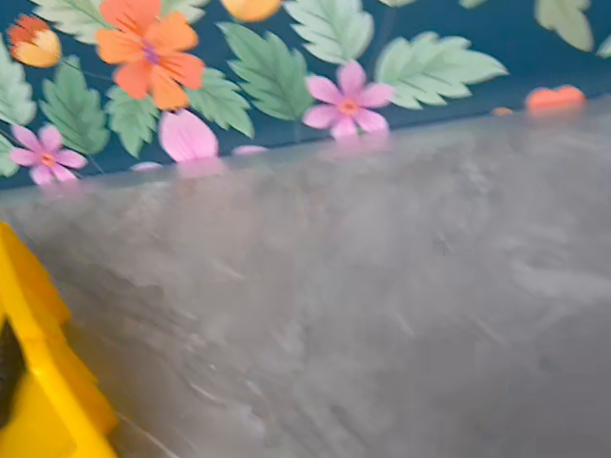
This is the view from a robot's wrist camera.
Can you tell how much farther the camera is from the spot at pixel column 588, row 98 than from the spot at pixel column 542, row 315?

9.3 cm

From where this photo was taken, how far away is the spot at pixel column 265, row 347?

34.0 cm

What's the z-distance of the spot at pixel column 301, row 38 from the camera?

40.9 cm

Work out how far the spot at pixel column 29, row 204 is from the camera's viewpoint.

48.0 cm

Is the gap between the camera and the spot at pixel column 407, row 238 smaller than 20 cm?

no

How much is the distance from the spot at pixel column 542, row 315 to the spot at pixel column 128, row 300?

23.5 cm

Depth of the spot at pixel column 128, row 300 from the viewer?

38.8 cm

